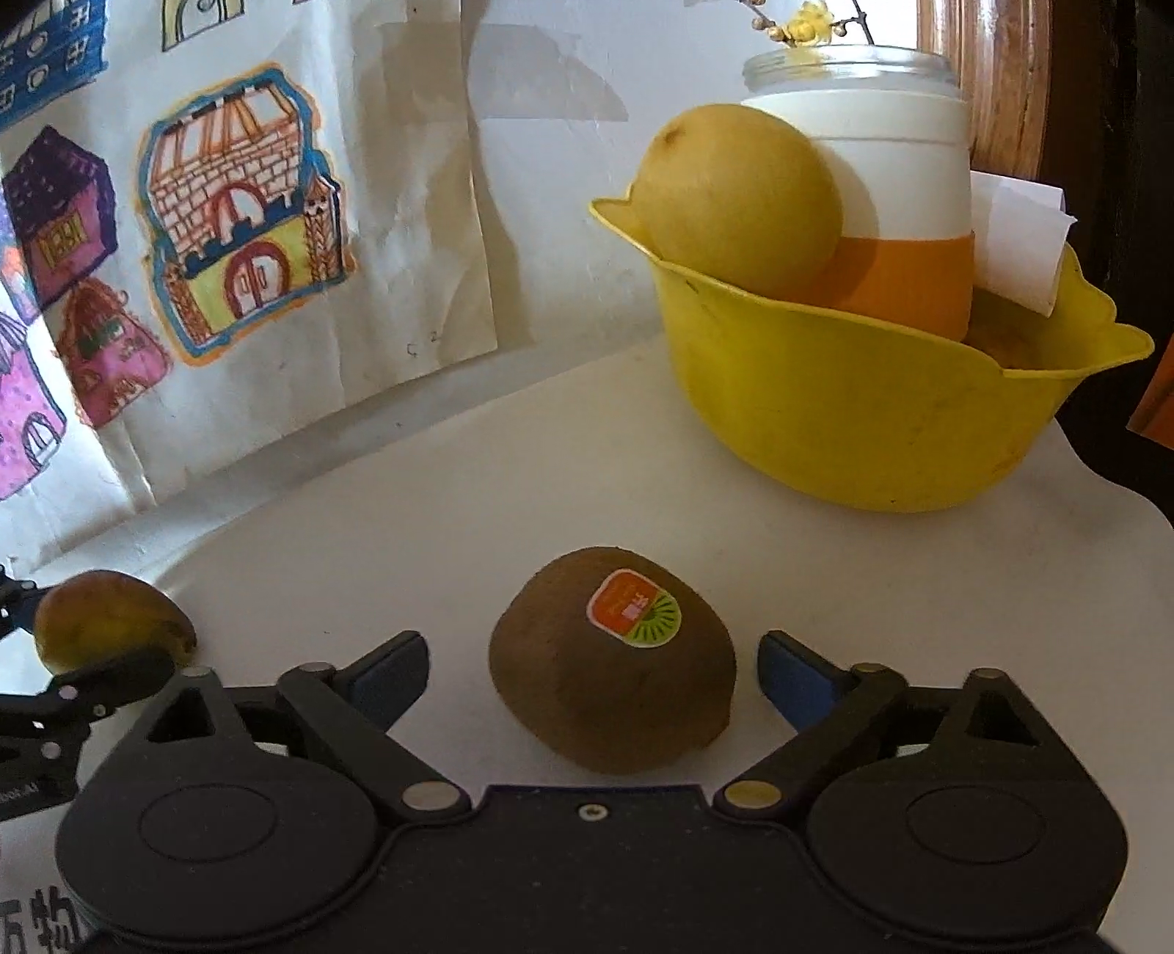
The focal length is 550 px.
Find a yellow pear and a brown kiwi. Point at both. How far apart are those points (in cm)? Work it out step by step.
Yellow pear: at (738, 199), depth: about 11.1 cm
Brown kiwi: at (613, 672), depth: about 11.9 cm
Offset in the image plane: about 11.3 cm
Depth offset = 11.9 - 11.1 = 0.8 cm
Total distance = sqrt(offset in the image plane^2 + depth offset^2) = sqrt(11.3^2 + 0.8^2) = 11.3 cm
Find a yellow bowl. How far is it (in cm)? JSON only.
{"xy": [866, 412], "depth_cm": 14.1}
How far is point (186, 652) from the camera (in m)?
0.171
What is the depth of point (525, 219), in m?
0.222
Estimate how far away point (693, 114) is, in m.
0.113
